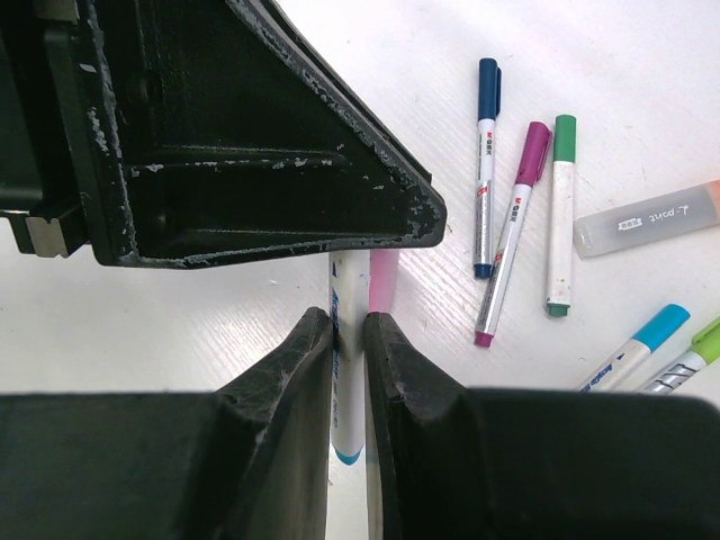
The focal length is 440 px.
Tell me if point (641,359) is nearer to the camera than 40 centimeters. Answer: Yes
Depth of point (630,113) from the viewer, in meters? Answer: Around 0.271 meters
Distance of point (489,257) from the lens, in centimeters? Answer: Around 26.0 centimeters
